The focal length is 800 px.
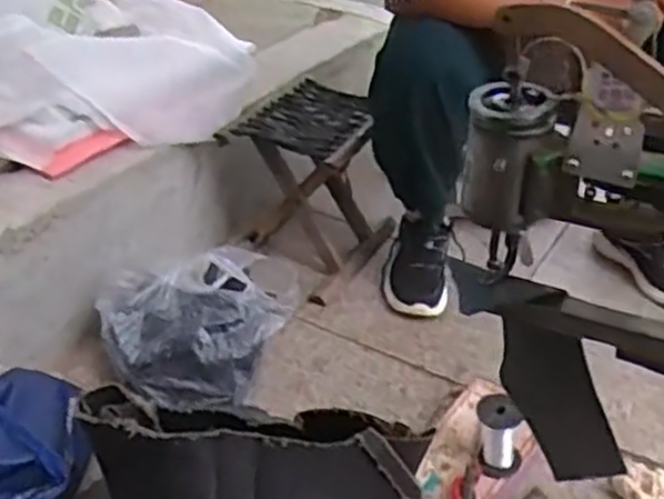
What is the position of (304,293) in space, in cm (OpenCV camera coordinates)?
(-4.8, 7.8, 141.3)

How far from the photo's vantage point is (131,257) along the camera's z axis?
135.8 cm

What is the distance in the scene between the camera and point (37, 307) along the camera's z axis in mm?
1221

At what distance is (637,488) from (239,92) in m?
0.926

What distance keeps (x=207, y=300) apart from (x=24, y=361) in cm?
29.8

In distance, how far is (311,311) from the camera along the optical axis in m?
1.392

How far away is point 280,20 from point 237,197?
2.261 ft

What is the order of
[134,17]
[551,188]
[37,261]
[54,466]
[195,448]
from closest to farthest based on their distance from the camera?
[551,188], [195,448], [54,466], [37,261], [134,17]

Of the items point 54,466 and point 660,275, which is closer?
point 54,466

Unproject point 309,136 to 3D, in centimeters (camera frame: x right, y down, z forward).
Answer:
(-4.1, -20.3, 142.2)

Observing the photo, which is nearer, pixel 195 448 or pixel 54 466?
pixel 195 448

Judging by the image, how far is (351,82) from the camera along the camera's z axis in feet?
5.639

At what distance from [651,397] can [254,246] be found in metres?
0.751

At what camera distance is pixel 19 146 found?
123.8 centimetres

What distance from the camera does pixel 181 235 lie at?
144.8 centimetres

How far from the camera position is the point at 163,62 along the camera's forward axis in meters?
1.343

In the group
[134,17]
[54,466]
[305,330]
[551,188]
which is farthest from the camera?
[134,17]

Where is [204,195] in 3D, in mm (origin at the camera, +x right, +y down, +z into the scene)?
(-237, -101, 1484)

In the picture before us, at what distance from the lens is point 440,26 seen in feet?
3.642

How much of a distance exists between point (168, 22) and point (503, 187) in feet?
3.390

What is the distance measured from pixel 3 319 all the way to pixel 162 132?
420mm

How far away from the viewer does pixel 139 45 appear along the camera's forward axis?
4.325ft
